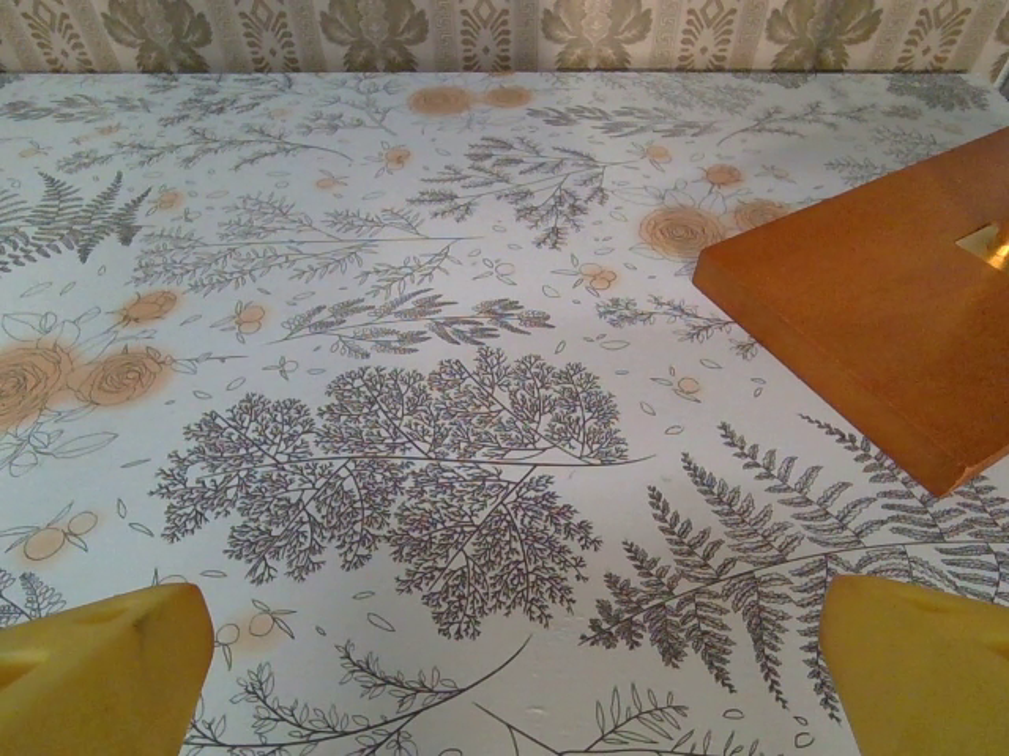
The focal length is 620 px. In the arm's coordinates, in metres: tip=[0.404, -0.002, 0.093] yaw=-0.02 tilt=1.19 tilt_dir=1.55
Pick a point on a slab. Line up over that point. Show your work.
Slab: at (883, 300)
Where the gripper would land: (521, 737)
Offset right in the picture ~ 0.139 m
Offset up in the picture ~ 0.136 m
Picture right, in the arm's axes = (cos(yaw), sin(yaw)) = (cos(-0.02), sin(-0.02)) = (1.000, -0.020)
Picture up, in the arm's axes = (-sin(yaw), cos(yaw)) = (0.020, 1.000)
Move = offset right * picture right + offset up * picture up = 0.139 * (1.000, -0.020) + 0.136 * (0.020, 1.000) = (0.142, 0.133) m
Target = tip + move = (0.404, -0.002) + (0.142, 0.133) = (0.546, 0.131) m
Distance to move = sqrt(0.142**2 + 0.133**2) = 0.195 m
Lined up already (within 0.02 m)? 0.195 >= 0.02, so no
